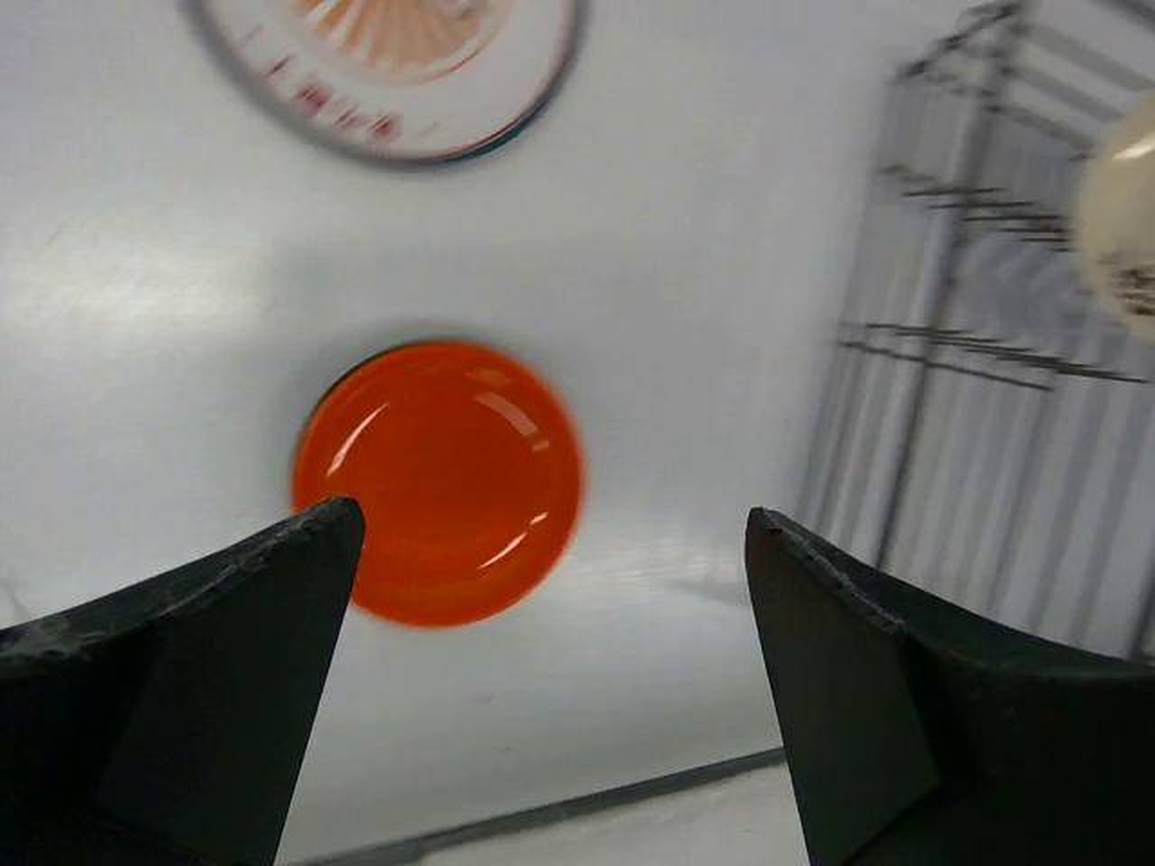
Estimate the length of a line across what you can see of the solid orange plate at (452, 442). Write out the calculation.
Actual span ≈ 15.4 cm
Opposite edges: (370, 362), (517, 600)
Span in the image = √((517 - 370)² + (600 - 362)²) = 280 px
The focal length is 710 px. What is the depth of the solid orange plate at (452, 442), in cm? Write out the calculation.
Distance from the camera = focal length · actual span / span in the image = 710 · 15.4 / 280 = 39.0 cm
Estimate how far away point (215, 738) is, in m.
0.093
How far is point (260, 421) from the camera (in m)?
0.345
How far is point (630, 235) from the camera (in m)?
0.398
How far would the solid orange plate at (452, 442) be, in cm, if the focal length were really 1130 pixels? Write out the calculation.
Distance from the camera = focal length · actual span / span in the image = 1130 · 15.4 / 280 = 62.1 cm
